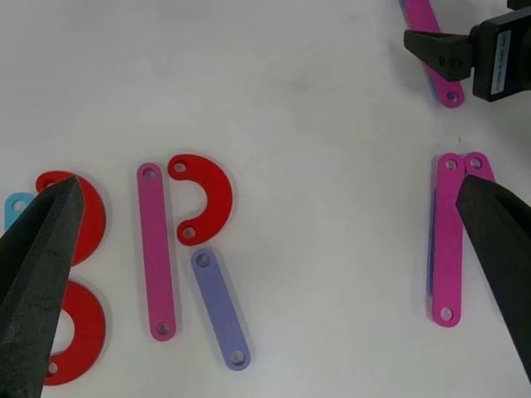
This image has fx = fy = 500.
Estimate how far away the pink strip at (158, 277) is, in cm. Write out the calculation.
Physical span ≈ 13.1 cm
Edges: (149, 162), (164, 341)
Span in the image = sqrt((164 - 149)^2 + (341 - 162)^2) = 180 px
Distance from the camera = focal length * physical span / span in the image = 500 * 13.1 / 180 = 36.4 cm
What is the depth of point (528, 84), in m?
0.34
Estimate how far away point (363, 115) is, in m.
0.40
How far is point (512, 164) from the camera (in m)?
0.39
